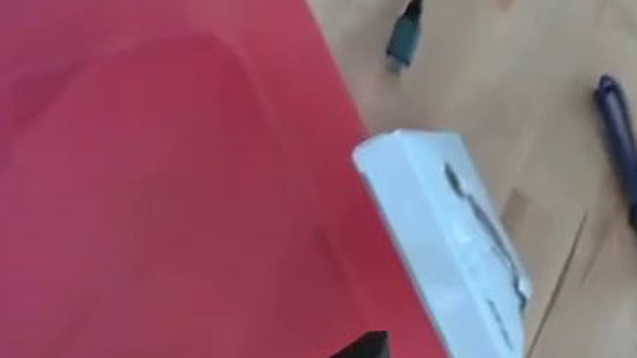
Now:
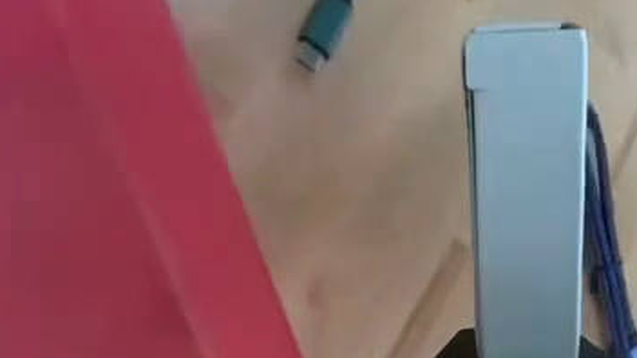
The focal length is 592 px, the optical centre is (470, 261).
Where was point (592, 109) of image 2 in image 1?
[611, 80]
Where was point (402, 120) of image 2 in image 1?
[465, 104]
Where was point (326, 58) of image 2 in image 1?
[407, 65]
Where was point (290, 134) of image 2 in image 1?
[387, 121]
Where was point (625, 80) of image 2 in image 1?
out of view
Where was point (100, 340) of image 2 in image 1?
[280, 266]
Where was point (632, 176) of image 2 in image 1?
out of view
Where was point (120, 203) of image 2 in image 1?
[284, 176]
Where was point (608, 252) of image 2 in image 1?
out of view
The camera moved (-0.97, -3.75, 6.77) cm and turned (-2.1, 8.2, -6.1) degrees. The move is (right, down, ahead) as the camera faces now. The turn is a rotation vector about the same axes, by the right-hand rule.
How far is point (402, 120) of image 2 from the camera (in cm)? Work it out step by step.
Match in image 1: (465, 104)
Lens distortion: small
With the camera's turn undone = (465, 104) rotated by (2.1, -8.2, 6.1) degrees = (398, 75)
Parallax in y = 75 - 120 = -45 px
Pixels from centre = 75 - 261 = -186 px
Depth = (focal length * move down - pixels from centre * move ahead) / parallax = (592 * (-3.75) - (-186) * 6.77) / (-45) = (-2220 - (-1259.22)) / (-45) = -960.78 / (-45) = 21.4 cm
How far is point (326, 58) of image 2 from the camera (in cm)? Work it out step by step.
Match in image 1: (407, 65)
Lens distortion: small
With the camera's turn undone = (407, 65) rotated by (2.1, -8.2, 6.1) degrees = (342, 25)
Parallax in y = 25 - 58 = -33 px
Pixels from centre = 25 - 261 = -236 px
Depth = (focal length * move down - pixels from centre * move ahead) / parallax = (592 * (-3.75) - (-236) * 6.77) / (-33) = (-2220 - (-1597.72)) / (-33) = -622.28 / (-33) = 18.9 cm
